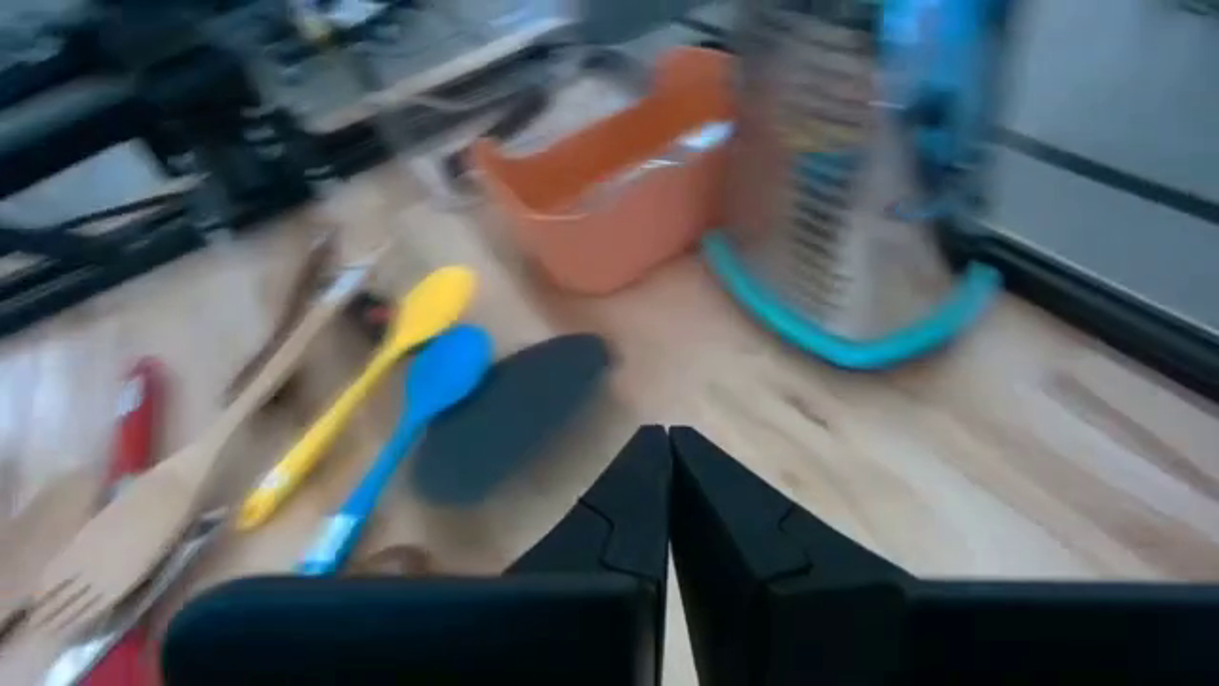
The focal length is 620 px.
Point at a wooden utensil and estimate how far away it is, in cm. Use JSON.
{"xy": [124, 540], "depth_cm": 33.3}
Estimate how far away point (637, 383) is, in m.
0.370
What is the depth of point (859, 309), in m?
0.314
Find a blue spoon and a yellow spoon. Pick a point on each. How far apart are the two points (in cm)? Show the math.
Blue spoon: at (450, 363), depth ≈ 38.1 cm
Yellow spoon: at (433, 303), depth ≈ 40.3 cm
Offset in the image plane ≈ 4.1 cm
Depth offset = 40.3 − 38.1 = 2.2 cm
Straight-line distance = √(offset in the image plane² + depth offset²) = √(4.1² + 2.2²) = 4.7 cm
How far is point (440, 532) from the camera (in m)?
0.328
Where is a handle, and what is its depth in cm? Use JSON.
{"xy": [290, 469], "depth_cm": 35.7}
